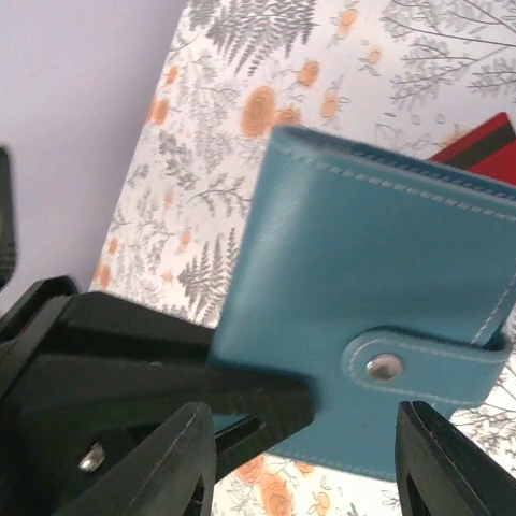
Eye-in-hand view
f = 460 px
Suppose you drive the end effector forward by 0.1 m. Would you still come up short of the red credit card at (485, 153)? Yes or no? yes
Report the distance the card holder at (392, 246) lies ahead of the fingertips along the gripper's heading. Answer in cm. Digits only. 3.3
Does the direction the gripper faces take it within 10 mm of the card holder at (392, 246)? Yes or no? no
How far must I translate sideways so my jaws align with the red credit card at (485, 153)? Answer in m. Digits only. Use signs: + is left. -0.082
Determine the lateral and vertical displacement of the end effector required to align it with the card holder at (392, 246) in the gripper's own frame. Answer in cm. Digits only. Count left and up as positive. -1.9, 2.6
